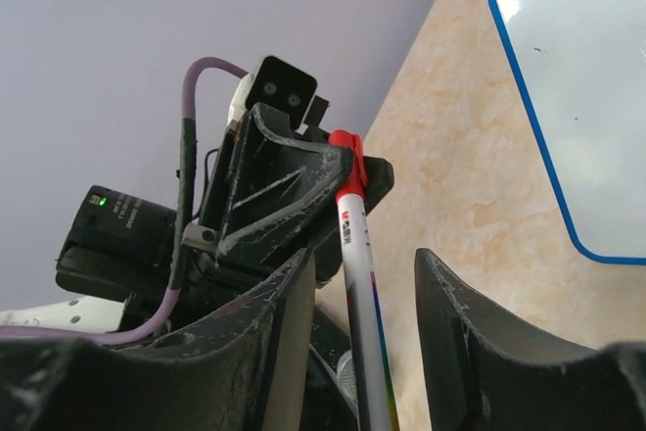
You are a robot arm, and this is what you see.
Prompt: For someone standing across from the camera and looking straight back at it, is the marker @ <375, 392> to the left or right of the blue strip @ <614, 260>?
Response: right

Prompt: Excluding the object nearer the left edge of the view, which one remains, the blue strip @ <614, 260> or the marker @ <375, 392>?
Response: the blue strip

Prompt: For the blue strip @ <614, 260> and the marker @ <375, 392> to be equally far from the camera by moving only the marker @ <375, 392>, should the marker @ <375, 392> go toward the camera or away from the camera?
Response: away from the camera

